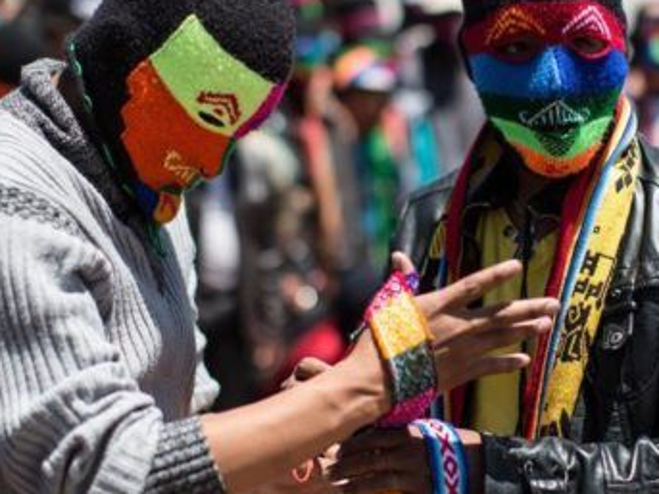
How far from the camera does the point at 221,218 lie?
20.3ft

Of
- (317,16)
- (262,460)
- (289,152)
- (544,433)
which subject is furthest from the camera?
(317,16)

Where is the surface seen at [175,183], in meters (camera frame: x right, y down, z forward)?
(-0.24, -0.10, 2.20)

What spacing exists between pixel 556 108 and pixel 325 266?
401 centimetres

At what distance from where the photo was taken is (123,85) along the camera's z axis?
6.93 ft

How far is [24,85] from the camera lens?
2.25 m

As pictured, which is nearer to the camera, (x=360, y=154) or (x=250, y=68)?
(x=250, y=68)

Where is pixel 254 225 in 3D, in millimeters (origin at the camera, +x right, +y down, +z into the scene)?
(-327, -93, 6082)

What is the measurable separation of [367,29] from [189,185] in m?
5.76

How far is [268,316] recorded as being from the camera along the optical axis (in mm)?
6089

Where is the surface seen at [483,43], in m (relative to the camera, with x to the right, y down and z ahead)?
(0.28, -0.37, 2.47)

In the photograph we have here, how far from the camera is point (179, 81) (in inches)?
81.0

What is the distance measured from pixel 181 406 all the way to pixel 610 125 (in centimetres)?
91

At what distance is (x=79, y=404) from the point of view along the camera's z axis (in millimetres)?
1868

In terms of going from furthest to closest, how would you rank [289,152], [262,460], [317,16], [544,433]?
1. [317,16]
2. [289,152]
3. [544,433]
4. [262,460]

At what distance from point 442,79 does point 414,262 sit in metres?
5.00

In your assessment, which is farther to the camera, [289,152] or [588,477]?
[289,152]

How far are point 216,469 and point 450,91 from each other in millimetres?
5696

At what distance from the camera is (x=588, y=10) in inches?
93.2

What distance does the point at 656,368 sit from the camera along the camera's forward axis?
236cm

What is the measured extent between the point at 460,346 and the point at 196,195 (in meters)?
3.89

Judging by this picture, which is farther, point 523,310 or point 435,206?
point 435,206

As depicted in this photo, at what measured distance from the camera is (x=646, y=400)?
236cm
